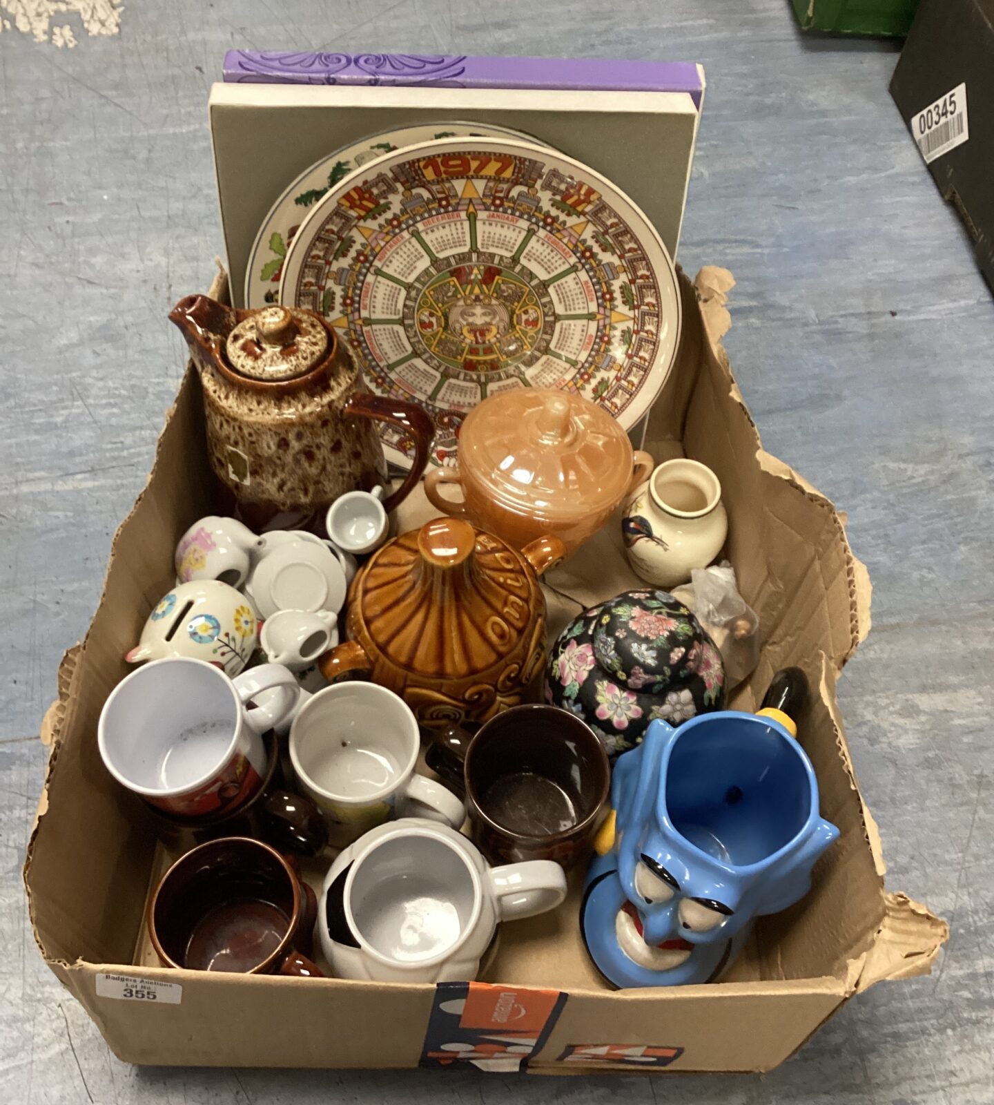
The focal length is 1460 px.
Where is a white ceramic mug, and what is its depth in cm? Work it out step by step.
Pixel: (423, 904)
Edge pixels: (319, 922), (564, 880)
Apparent size = √((564 - 319)² + (922 - 880)²) = 249 px
Actual size ≈ 12.6 cm
Distance from the camera = focal length · actual size / apparent size = 1460 · 12.6 / 249 = 73.9 cm
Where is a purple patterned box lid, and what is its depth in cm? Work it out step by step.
Pixel: (460, 73)
Edge pixels: (224, 66), (701, 80)
Apparent size = √((701 - 224)² + (80 - 66)²) = 477 px
Actual size ≈ 28.1 cm
Distance from the camera = focal length · actual size / apparent size = 1460 · 28.1 / 477 = 86.0 cm
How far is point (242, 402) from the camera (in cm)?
80.6
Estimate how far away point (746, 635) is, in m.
0.871
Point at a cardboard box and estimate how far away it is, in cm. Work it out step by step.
Pixel: (542, 946)
Edge pixels: (32, 920), (841, 727)
Apparent size = √((841 - 32)² + (920 - 727)²) = 832 px
Actual size ≈ 42.1 cm
Distance from the camera = focal length · actual size / apparent size = 1460 · 42.1 / 832 = 73.9 cm
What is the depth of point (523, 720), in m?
0.788
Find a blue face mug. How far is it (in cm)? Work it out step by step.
Pixel: (704, 842)
Edge pixels: (616, 983), (803, 674)
Apparent size = √((803 - 616)² + (983 - 674)²) = 361 px
Actual size ≈ 18.5 cm
Distance from the camera = focal length · actual size / apparent size = 1460 · 18.5 / 361 = 74.8 cm
